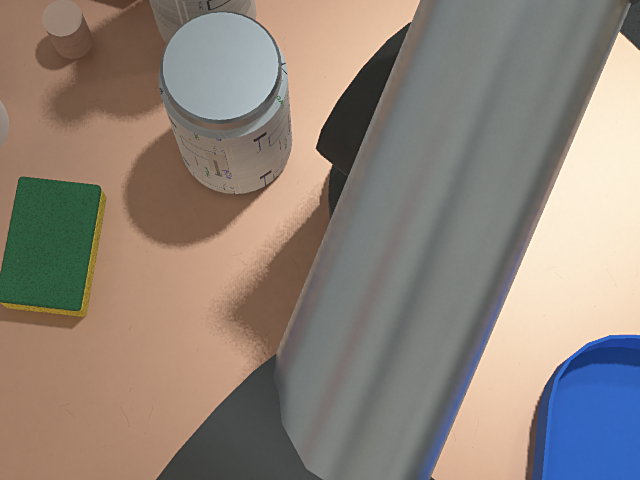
Say the depth of the jar at <227, 101>. Report lengths in meters.
Answer: 0.722 meters
Say the depth of the surface at <51, 236>. Report lengths in meters.
Answer: 0.821 meters
Give me the range from the camera to the cylinder at <67, 29>. Report lengths in meters.
Answer: 0.847 meters
In this image, which is closer: the surface at <379, 80> or the sponge at <52, 246>?
Answer: The surface at <379, 80>
